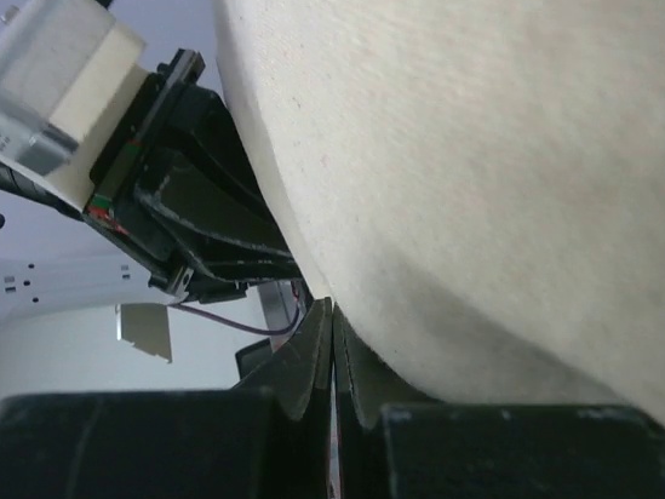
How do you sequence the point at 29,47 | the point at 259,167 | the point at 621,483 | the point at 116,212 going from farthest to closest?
1. the point at 259,167
2. the point at 116,212
3. the point at 29,47
4. the point at 621,483

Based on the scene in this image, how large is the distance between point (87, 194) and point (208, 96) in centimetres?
5.9

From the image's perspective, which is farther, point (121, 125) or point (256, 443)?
point (121, 125)

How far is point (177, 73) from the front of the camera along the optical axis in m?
0.190

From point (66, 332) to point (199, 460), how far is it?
239.5cm

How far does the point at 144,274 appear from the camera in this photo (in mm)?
530

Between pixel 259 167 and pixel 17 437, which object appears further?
pixel 259 167

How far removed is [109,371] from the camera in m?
2.144

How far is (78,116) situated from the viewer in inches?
4.74

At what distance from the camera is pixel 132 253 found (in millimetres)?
202

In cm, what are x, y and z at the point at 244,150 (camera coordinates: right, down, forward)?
(-3.7, -4.1, 20.1)

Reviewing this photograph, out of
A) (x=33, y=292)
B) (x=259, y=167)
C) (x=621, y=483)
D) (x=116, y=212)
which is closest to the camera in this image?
(x=621, y=483)

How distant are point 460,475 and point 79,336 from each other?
2.388 meters

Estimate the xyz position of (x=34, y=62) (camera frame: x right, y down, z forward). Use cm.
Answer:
(-7.1, -4.5, 11.4)

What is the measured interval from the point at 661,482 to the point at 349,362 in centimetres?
6.5

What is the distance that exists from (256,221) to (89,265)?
371 mm

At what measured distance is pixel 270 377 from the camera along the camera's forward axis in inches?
3.35

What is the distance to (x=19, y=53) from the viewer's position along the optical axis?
112 mm

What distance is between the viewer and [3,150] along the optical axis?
128mm

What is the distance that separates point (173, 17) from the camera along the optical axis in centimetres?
64.6

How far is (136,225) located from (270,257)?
65 millimetres

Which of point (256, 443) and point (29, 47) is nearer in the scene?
point (256, 443)

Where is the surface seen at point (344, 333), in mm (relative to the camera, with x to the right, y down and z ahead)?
(3, 20, 111)
